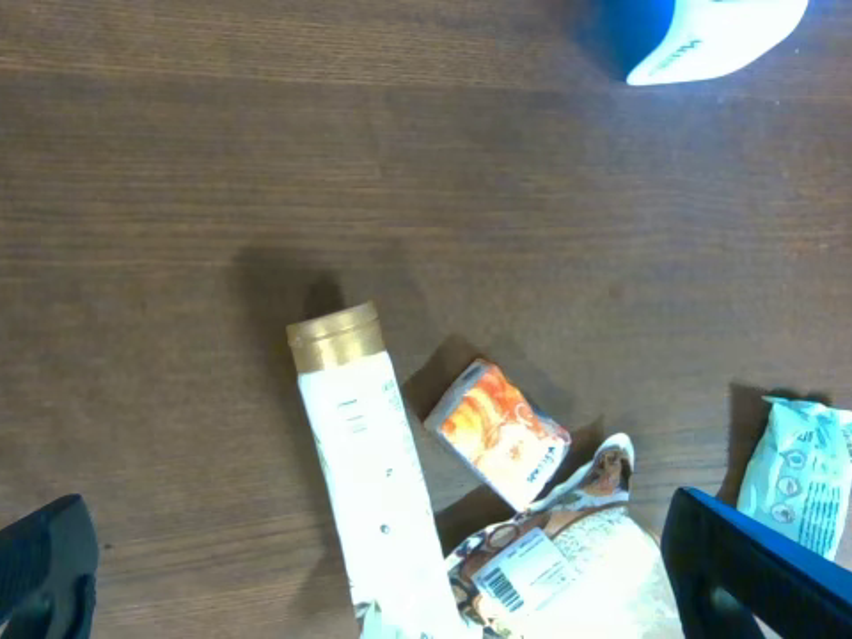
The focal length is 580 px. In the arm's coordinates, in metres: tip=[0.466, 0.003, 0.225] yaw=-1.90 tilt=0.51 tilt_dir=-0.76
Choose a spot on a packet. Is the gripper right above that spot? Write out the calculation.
Packet: at (794, 497)
Spot straight below the gripper: (288, 380)
Gap right in the image: about 0.325 m
Gap up in the image: about -0.080 m
Image right, in the arm's axes = (cos(yaw), sin(yaw)) = (cos(-1.90), sin(-1.90)) = (-0.323, -0.946)
Image up, in the arm's axes = (-sin(yaw), cos(yaw)) = (0.946, -0.323)
Move = gap right * image right + gap up * image up = 0.325 * (-0.323, -0.946) + (-0.080) * (0.946, -0.323) = (-0.181, -0.282) m
Goal = tip + move = (0.466, 0.003) + (-0.181, -0.282) = (0.285, -0.279) m
Length of the move = sqrt((-0.181)^2 + (-0.282)^2) = 0.335 m
Lined up (within 0.02 m)? 0.335 >= 0.02, so no
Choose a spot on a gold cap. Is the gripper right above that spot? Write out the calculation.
Gold cap: at (336, 338)
Spot straight below the gripper: (288, 380)
Gap right in the image: about 0.020 m
Gap up in the image: about 0.025 m
Image right, in the arm's axes = (cos(yaw), sin(yaw)) = (cos(-1.90), sin(-1.90)) = (-0.323, -0.946)
Image up, in the arm's axes = (-sin(yaw), cos(yaw)) = (0.946, -0.323)
Move = gap right * image right + gap up * image up = 0.020 * (-0.323, -0.946) + 0.025 * (0.946, -0.323) = (0.017, -0.027) m
Goal = tip + move = (0.466, 0.003) + (0.017, -0.027) = (0.483, -0.024) m
Length of the move = sqrt(0.017^2 + (-0.027)^2) = 0.032 m
Lined up (within 0.02 m)? 0.032 >= 0.02, so no
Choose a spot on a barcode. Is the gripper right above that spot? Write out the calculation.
Barcode: at (497, 584)
Spot straight below the gripper: (288, 380)
Gap right in the image: about 0.114 m
Gap up in the image: about -0.113 m
Image right, in the arm's axes = (cos(yaw), sin(yaw)) = (cos(-1.90), sin(-1.90)) = (-0.323, -0.946)
Image up, in the arm's axes = (-sin(yaw), cos(yaw)) = (0.946, -0.323)
Move = gap right * image right + gap up * image up = 0.114 * (-0.323, -0.946) + (-0.113) * (0.946, -0.323) = (-0.144, -0.071) m
Goal = tip + move = (0.466, 0.003) + (-0.144, -0.071) = (0.322, -0.068) m
Length of the move = sqrt((-0.144)^2 + (-0.071)^2) = 0.161 m
Lined up (within 0.02 m)? 0.161 >= 0.02, so no
